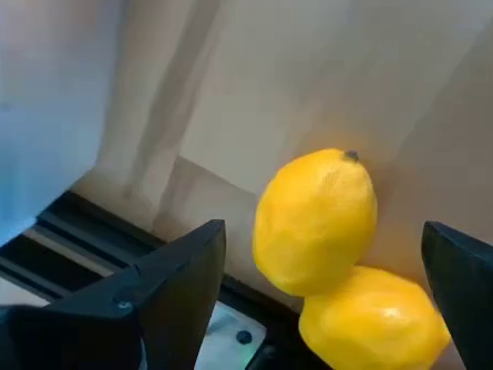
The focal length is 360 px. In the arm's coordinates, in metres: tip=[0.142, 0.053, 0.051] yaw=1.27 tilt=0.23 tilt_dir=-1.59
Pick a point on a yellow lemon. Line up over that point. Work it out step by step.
Yellow lemon: pixel (317, 207)
Going straight down, the gripper lands at: (340, 187)
Gap right in the picture ≈ -0.007 m
Gap up in the picture ≈ -0.006 m
Picture right, in the arm's axes = (cos(yaw), sin(yaw)) = (cos(1.27), sin(1.27)) = (0.296, 0.955)
Picture up, in the arm's axes = (-sin(yaw), cos(yaw)) = (-0.955, 0.296)
Move = gap right × picture right + gap up × picture up = -0.007 × (0.296, 0.955) + (-0.006) × (-0.955, 0.296) = (0.004, -0.008) m
New position = tip + move = (0.142, 0.053) + (0.004, -0.008) = (0.146, 0.045) m
Length of the move = √(0.004² + (-0.008)²) = 0.009 m
Lined up already (within 0.02 m)? 0.009 < 0.02, so yes
